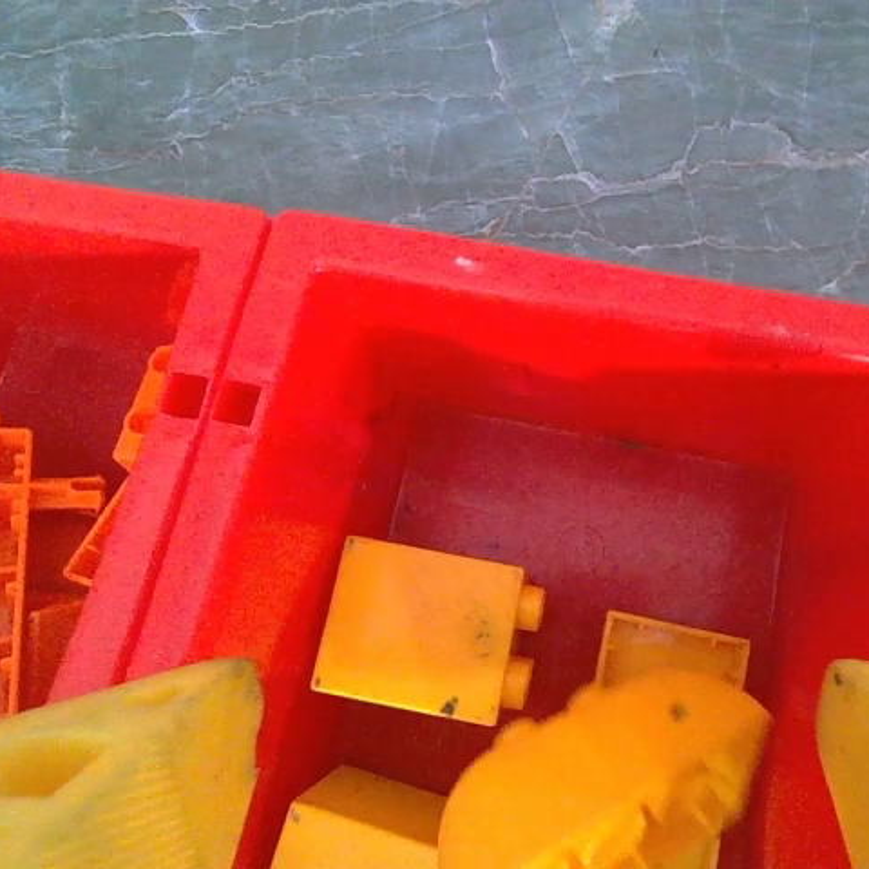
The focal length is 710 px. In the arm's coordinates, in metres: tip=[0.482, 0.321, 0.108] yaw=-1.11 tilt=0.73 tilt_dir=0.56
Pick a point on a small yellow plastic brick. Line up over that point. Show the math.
Small yellow plastic brick: pixel (420, 620)
Where the gripper would land: (573, 664)
Gap right in the picture ≈ -0.028 m
Gap up in the picture ≈ 0.011 m
Picture right, in the arm's axes = (cos(yaw), sin(yaw)) = (cos(-1.11), sin(-1.11)) = (0.445, -0.896)
Picture up, in the arm's axes = (-sin(yaw), cos(yaw)) = (0.896, 0.445)
Move = gap right * picture right + gap up * picture up = -0.028 * (0.445, -0.896) + 0.011 * (0.896, 0.445) = (-0.003, 0.030) m
New position = tip + move = (0.482, 0.321) + (-0.003, 0.030) = (0.479, 0.351) m
Distance to move = sqrt((-0.003)^2 + 0.030^2) = 0.030 m
Lined up already (within 0.02 m)? 0.030 >= 0.02, so no
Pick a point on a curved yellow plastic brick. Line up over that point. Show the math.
Curved yellow plastic brick: pixel (634, 777)
Where the gripper would land: (573, 664)
Gap right in the picture ≈ 0.013 m
Gap up in the picture ≈ -0.017 m
Picture right, in the arm's axes = (cos(yaw), sin(yaw)) = (cos(-1.11), sin(-1.11)) = (0.445, -0.896)
Picture up, in the arm's axes = (-sin(yaw), cos(yaw)) = (0.896, 0.445)
Move = gap right * picture right + gap up * picture up = 0.013 * (0.445, -0.896) + (-0.017) * (0.896, 0.445) = (-0.009, -0.019) m
New position = tip + move = (0.482, 0.321) + (-0.009, -0.019) = (0.473, 0.302) m
Distance to move = sqrt((-0.009)^2 + (-0.019)^2) = 0.021 m
Lined up already (within 0.02 m)? 0.021 >= 0.02, so no
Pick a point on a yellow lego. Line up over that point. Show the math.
Yellow lego: pixel (361, 819)
Where the gripper would land: (573, 664)
Gap right in the picture ≈ -0.040 m
Gap up in the picture ≈ -0.027 m
Picture right, in the arm's axes = (cos(yaw), sin(yaw)) = (cos(-1.11), sin(-1.11)) = (0.445, -0.896)
Picture up, in the arm's axes = (-sin(yaw), cos(yaw)) = (0.896, 0.445)
Move = gap right * picture right + gap up * picture up = -0.040 * (0.445, -0.896) + (-0.027) * (0.896, 0.445) = (-0.042, 0.024) m
New position = tip + move = (0.482, 0.321) + (-0.042, 0.024) = (0.440, 0.345) m
Distance to move = sqrt((-0.042)^2 + 0.024^2) = 0.048 m
Lined up already (within 0.02 m)? 0.048 >= 0.02, so no
